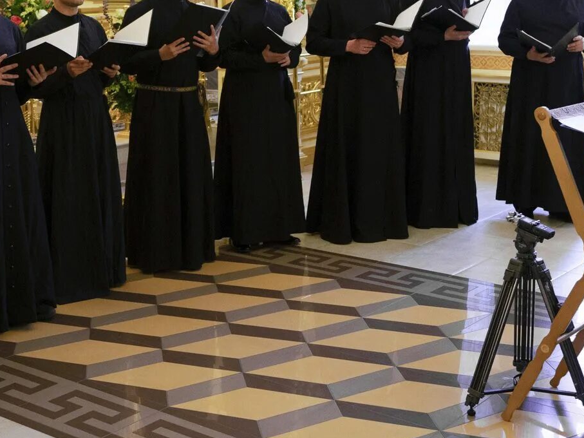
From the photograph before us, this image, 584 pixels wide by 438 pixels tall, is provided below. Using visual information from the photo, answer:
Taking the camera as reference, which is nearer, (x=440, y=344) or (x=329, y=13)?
(x=440, y=344)

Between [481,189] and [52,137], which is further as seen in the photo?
[481,189]

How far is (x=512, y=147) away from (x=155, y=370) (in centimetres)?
424

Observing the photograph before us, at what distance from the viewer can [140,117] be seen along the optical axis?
6.71m

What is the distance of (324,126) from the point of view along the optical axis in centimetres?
770

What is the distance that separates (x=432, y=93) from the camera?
26.3 ft

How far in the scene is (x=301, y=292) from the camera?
6.50 metres

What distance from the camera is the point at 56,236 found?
6074mm

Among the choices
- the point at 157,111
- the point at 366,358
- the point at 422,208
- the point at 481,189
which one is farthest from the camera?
the point at 481,189

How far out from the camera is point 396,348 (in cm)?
552

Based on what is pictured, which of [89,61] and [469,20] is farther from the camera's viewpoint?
[469,20]

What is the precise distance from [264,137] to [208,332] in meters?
1.95

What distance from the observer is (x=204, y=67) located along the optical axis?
6.99 meters

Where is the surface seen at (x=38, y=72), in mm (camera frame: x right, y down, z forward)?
(-1351, -782, 5485)

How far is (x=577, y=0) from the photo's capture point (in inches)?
325

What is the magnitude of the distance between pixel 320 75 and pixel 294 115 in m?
3.60

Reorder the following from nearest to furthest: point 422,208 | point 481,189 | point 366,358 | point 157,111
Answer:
point 366,358 → point 157,111 → point 422,208 → point 481,189

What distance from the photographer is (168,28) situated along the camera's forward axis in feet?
21.4

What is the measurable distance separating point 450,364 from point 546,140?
1533 millimetres

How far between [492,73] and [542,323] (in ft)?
18.5

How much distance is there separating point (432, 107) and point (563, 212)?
1349 millimetres

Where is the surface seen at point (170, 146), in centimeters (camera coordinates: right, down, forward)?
(-78, -47, 669)

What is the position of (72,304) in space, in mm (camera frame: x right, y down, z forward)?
(-1310, 513, 6194)
